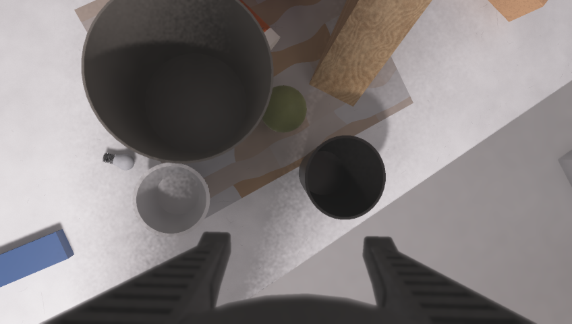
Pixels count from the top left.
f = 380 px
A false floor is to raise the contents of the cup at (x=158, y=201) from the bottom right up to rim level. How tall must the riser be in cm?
6.1
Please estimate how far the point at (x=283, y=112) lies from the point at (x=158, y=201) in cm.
18.5
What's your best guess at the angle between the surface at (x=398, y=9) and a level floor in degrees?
46
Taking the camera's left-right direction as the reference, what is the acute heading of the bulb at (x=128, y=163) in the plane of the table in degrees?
14
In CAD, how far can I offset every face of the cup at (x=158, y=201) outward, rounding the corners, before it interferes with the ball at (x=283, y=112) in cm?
9.7
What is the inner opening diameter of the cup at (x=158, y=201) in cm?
7.2
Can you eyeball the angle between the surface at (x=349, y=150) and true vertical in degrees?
8
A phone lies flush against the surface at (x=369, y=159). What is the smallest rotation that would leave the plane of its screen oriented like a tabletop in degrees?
82
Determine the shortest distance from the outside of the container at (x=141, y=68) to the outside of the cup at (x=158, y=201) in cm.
0.7
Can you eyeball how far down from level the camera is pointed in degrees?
80
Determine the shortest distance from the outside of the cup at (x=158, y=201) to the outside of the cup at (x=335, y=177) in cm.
10.2
